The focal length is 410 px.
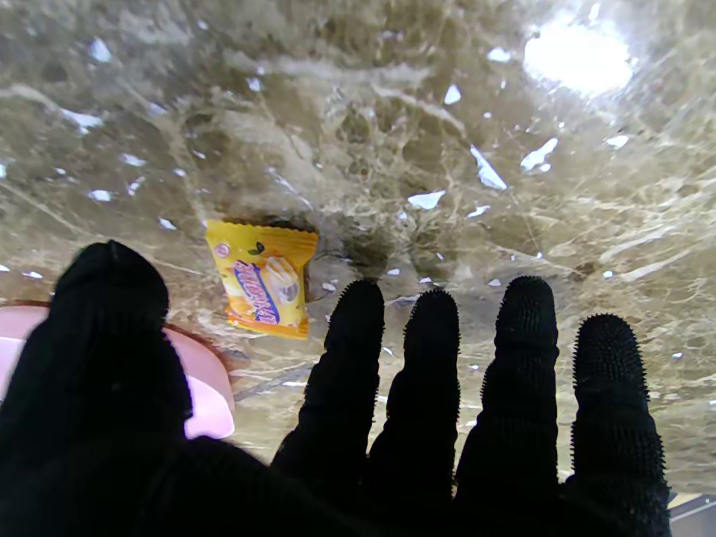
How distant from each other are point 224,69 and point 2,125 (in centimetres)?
7.4

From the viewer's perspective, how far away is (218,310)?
0.201 m

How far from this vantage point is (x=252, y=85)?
10.6cm

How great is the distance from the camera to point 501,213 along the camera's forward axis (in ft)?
0.435

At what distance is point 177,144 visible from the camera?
123 millimetres

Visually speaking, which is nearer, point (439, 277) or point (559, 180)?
point (559, 180)

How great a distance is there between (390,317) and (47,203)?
139mm

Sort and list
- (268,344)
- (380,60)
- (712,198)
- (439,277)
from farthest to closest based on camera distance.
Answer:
(268,344)
(439,277)
(712,198)
(380,60)

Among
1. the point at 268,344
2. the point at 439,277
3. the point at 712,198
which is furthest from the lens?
the point at 268,344

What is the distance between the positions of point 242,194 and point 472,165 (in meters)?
0.074

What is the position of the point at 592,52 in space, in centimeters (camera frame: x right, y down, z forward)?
(5.4, -5.0, 9.2)

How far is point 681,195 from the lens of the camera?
12.0 cm

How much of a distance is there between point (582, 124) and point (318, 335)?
15.1 cm

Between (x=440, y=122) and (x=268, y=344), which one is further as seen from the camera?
(x=268, y=344)

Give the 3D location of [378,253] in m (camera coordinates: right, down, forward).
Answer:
(0.008, -0.005, 0.154)

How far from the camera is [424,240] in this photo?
0.146 metres

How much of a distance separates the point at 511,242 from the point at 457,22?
7.6 cm

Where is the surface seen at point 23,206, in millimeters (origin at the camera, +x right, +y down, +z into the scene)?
(-119, -22, 150)

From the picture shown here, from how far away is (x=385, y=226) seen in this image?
14.2 centimetres

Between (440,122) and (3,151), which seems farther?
(3,151)

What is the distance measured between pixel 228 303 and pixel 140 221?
0.050 m

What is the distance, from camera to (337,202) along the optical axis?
135 mm

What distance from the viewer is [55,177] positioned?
13.8 cm
